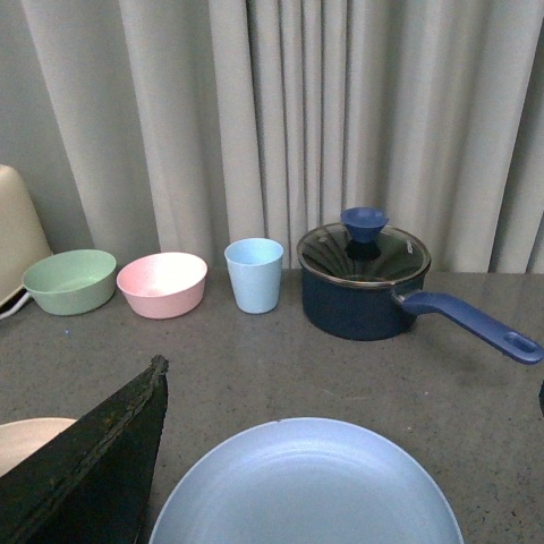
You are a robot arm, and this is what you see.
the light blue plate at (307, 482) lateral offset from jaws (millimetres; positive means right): -13
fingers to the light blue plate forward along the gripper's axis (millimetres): 166
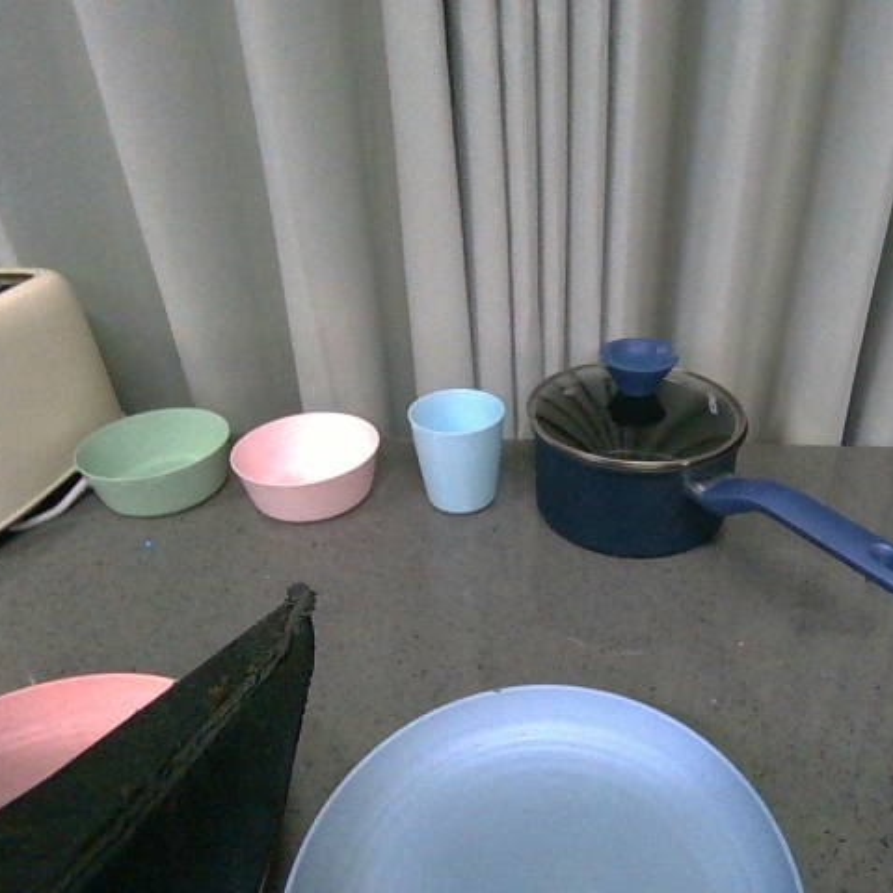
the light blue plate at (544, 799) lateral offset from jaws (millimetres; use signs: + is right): -13
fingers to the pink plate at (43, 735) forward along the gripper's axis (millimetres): 181
